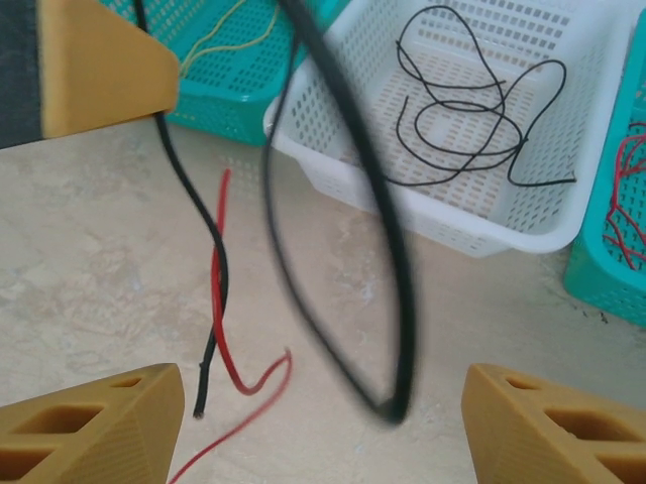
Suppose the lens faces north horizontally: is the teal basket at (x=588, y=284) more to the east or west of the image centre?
East.

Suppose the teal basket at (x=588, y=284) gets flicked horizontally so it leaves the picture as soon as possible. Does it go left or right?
Right.

